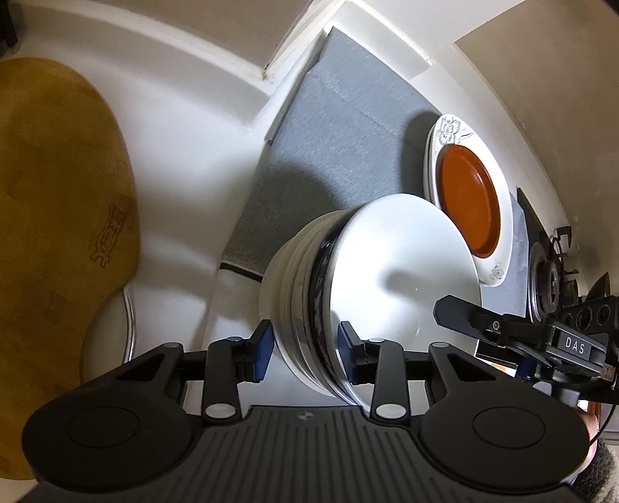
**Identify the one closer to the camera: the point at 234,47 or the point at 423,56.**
point at 234,47

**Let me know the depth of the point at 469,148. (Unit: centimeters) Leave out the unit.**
33.5

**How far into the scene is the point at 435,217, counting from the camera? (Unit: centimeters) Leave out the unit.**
15.0

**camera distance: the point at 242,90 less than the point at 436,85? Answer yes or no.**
Yes.

